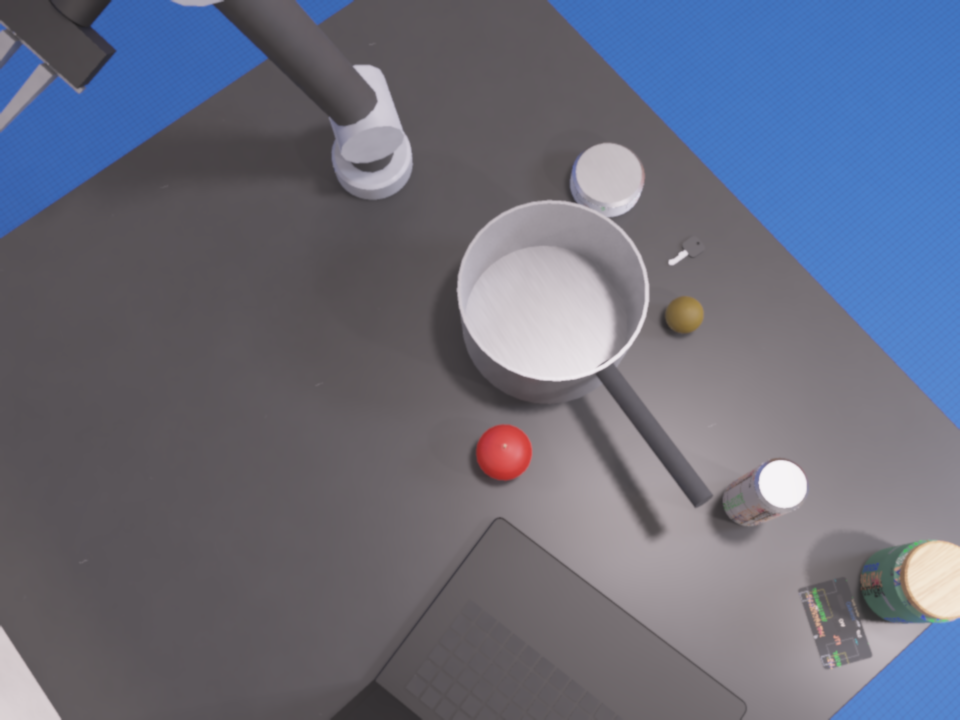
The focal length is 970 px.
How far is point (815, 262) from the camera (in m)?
2.137
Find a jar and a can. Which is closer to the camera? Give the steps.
Jar: pixel (914, 582), depth ≈ 93.2 cm
Can: pixel (607, 178), depth ≈ 113.3 cm
Comparison: 93.2 < 113.3
Closer: jar
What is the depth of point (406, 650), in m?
1.009
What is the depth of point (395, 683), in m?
1.000
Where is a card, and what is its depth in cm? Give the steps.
Location: (835, 623)
Edges: (822, 582), (849, 663)
Size in pixels = √((849 − 822)² + (663 − 582)²) = 85 px
Real size ≈ 8.7 cm
Depth = focal length × real size ÷ size in pixels = 970 × 8.7 ÷ 85 = 99.3 cm
